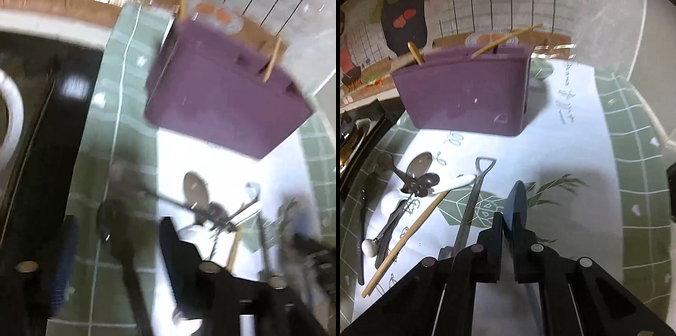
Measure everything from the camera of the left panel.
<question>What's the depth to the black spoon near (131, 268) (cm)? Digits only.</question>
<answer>17</answer>
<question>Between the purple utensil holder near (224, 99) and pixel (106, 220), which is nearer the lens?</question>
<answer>pixel (106, 220)</answer>
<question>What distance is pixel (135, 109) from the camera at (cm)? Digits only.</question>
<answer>25</answer>
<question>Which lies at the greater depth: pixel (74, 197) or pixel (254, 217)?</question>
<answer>pixel (254, 217)</answer>
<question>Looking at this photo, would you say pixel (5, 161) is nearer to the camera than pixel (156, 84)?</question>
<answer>yes</answer>
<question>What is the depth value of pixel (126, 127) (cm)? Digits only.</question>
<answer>23</answer>
